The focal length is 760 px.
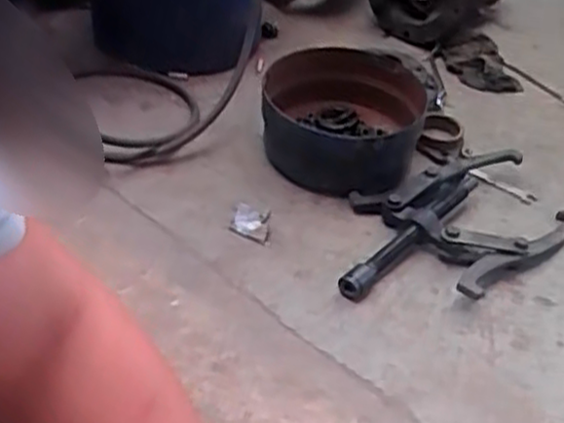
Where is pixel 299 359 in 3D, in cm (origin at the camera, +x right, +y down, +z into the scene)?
(2.2, 18.0, 91.7)

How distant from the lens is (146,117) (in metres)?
1.315

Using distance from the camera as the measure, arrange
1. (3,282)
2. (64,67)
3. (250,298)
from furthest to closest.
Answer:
(64,67), (250,298), (3,282)

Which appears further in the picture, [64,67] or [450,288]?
[64,67]

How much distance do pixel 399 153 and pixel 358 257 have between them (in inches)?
8.51

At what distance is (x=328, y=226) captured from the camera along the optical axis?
113.5 cm

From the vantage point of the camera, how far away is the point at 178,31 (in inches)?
55.52

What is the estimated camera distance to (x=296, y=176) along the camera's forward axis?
1227mm

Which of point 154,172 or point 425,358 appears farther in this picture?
point 154,172

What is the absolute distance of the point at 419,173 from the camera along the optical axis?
1206 mm

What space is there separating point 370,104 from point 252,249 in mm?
412

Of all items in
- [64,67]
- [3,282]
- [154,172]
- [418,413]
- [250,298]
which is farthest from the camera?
[64,67]

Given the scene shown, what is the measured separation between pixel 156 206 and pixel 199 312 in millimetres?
231

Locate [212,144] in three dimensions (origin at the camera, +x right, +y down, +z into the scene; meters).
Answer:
(-0.111, -0.108, 1.241)

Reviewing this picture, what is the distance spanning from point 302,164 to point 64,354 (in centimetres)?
81.7

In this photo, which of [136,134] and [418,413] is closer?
[418,413]

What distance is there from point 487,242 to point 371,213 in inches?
7.30

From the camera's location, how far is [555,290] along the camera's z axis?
103.5cm

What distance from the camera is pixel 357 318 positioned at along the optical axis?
0.994m

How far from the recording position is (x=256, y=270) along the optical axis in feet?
3.387

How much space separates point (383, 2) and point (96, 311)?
1.477 meters

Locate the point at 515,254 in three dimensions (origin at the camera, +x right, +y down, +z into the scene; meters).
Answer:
(0.331, 0.061, 1.045)

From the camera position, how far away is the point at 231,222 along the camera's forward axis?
1.116 metres
